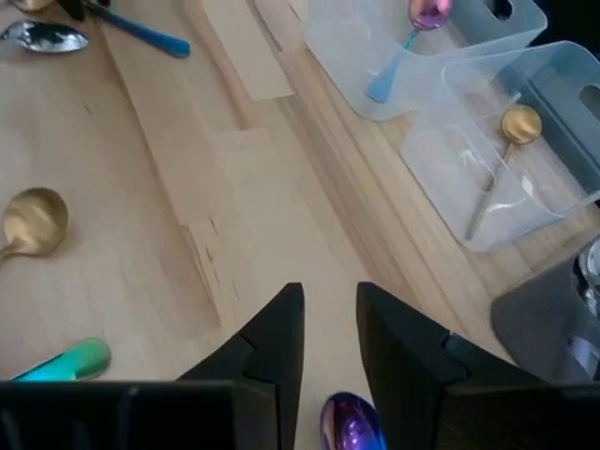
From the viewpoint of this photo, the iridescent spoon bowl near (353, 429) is 21 cm away.
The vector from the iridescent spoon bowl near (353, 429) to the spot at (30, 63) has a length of 33 cm.
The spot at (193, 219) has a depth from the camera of 27 cm.
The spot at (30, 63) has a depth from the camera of 29 cm.
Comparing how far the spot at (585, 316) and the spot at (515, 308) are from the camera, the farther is the spot at (515, 308).
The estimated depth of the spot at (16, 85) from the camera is 28 cm.
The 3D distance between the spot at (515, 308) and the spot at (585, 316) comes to 5 cm.
